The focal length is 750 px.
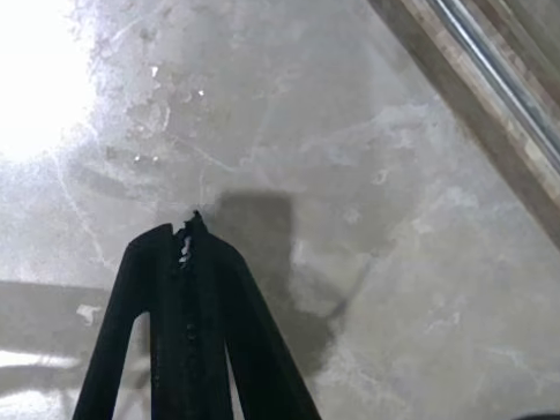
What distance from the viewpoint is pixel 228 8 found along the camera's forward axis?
49.1 cm

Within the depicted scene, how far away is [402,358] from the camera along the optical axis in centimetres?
53.6

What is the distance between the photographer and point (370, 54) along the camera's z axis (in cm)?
51.2

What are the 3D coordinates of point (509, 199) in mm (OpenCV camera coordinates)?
(146, -5, 541)

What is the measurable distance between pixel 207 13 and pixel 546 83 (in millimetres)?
207

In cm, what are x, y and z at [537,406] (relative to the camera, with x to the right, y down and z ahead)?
(17.5, 13.8, 55.7)

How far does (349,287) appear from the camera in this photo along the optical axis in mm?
524

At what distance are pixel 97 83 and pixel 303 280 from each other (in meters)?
0.190

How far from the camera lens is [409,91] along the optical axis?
0.520 m

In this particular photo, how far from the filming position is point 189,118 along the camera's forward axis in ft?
1.615

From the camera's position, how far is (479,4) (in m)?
0.477

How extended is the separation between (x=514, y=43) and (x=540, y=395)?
0.241 m

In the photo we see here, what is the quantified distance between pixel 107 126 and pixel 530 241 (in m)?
0.293

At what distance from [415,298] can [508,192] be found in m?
0.091

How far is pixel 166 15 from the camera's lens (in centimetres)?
48.3

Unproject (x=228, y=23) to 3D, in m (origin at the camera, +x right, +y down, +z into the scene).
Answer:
(-0.036, -0.118, 0.492)

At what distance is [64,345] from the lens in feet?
1.598

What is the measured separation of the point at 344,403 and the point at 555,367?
0.480 feet
